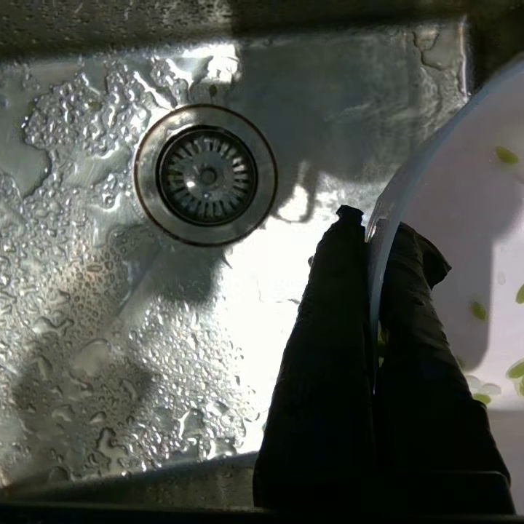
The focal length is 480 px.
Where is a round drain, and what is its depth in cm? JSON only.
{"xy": [206, 164], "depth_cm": 38.3}
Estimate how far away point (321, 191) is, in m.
0.398
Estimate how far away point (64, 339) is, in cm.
40.0
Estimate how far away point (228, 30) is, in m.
0.352
